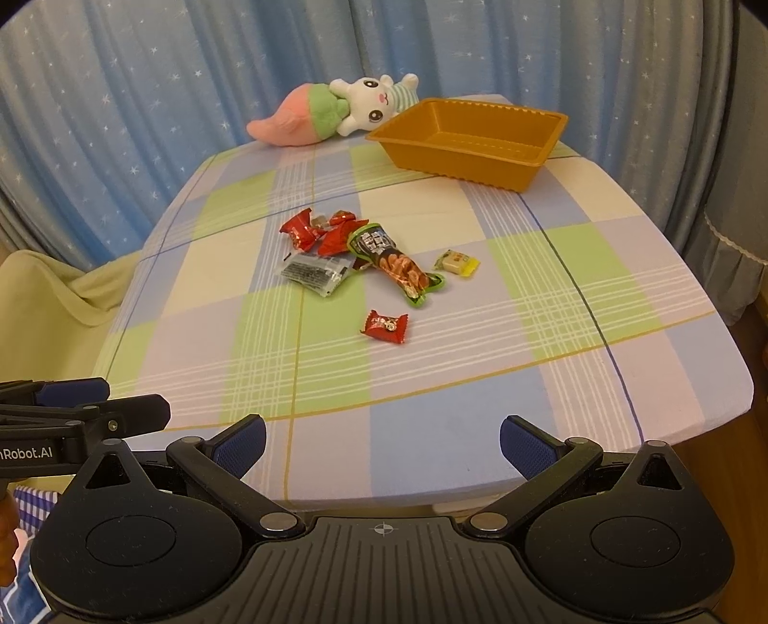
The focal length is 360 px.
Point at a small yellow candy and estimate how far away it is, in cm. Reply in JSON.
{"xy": [457, 263], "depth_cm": 36.8}
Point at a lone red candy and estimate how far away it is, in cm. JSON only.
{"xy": [385, 327], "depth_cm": 32.9}
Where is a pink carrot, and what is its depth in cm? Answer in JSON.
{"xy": [335, 113], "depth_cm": 61.7}
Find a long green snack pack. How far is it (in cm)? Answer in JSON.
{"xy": [396, 261], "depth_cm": 35.5}
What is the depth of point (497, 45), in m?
0.689
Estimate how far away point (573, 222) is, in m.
0.392
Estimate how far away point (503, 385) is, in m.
0.286
